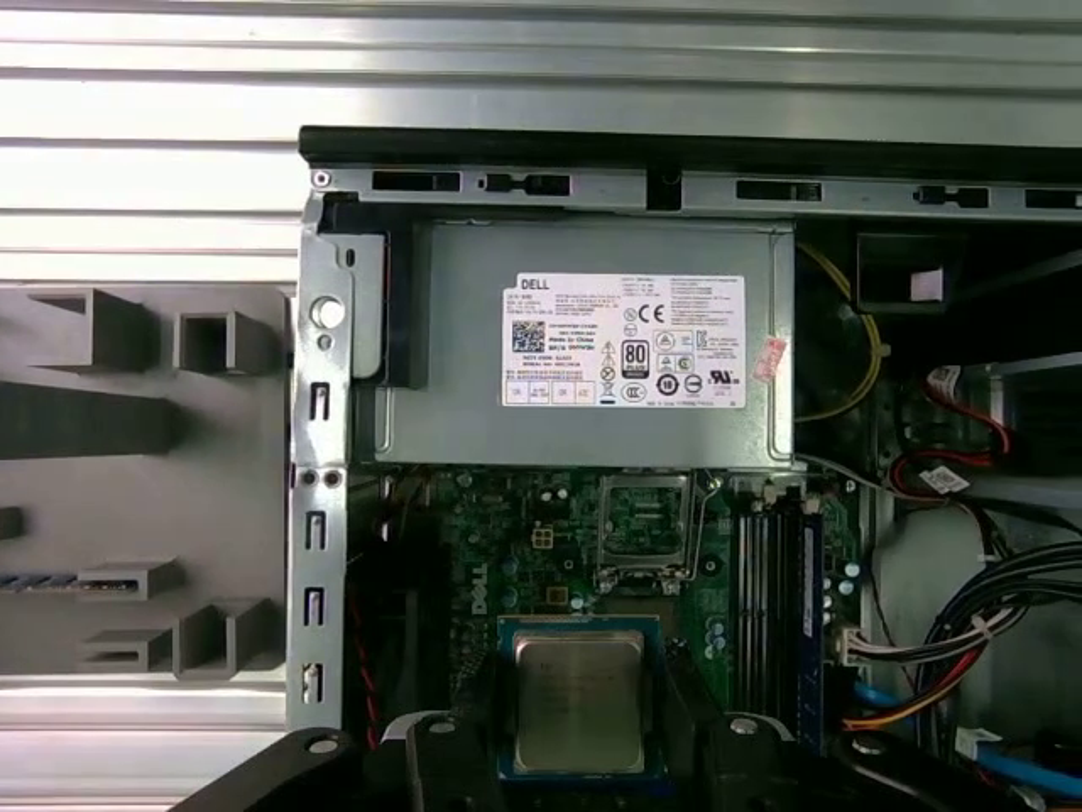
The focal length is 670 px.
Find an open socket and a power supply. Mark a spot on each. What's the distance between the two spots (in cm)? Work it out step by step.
Open socket: pixel (646, 526), depth ≈ 35.2 cm
Power supply: pixel (585, 345), depth ≈ 21.3 cm
Gap across the image ≈ 9.1 cm
Depth gap = 35.2 - 21.3 = 13.9 cm
Straight-line distance = √(gap across the image² + depth gap²) = √(9.1² + 13.9²) = 16.6 cm
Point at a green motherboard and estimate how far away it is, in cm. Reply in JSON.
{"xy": [541, 506], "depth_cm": 35.1}
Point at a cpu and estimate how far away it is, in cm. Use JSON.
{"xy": [582, 707], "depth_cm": 15.0}
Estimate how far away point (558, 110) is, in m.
0.377
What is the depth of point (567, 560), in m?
0.350
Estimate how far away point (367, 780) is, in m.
0.101
